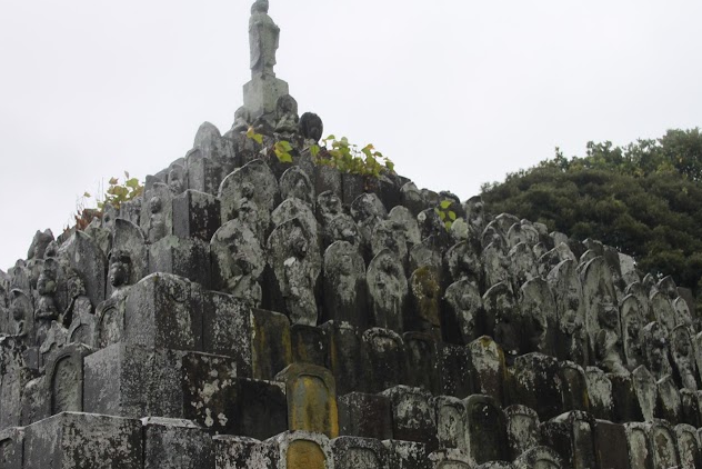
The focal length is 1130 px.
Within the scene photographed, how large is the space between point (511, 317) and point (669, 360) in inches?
102

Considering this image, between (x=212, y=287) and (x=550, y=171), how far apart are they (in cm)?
1576

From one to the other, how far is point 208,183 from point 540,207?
12938mm

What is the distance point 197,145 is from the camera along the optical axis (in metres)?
10.5

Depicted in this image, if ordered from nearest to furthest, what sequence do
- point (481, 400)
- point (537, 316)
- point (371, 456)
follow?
point (371, 456) < point (481, 400) < point (537, 316)

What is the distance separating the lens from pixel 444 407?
8.87 meters

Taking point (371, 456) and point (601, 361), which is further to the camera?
point (601, 361)

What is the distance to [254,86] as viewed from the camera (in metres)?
12.1

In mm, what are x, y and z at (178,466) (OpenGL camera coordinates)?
(-1016, -1363, -6618)

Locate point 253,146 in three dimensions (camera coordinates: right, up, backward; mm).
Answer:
(-913, 829, -10621)

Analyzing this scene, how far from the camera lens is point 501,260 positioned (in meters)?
11.3

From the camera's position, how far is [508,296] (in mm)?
10690

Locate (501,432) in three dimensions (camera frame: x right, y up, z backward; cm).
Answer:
(123, -162, -920)

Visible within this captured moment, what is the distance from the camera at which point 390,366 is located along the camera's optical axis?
30.1 feet

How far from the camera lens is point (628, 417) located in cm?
1080

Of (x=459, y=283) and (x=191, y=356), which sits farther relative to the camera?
(x=459, y=283)

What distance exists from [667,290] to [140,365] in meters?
8.03

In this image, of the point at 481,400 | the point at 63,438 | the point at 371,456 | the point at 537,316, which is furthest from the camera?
the point at 537,316

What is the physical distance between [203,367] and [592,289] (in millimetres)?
5660

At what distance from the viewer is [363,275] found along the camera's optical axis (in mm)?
9674

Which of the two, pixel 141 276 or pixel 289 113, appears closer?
pixel 141 276

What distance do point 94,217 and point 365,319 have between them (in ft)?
10.1

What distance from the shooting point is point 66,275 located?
936 cm
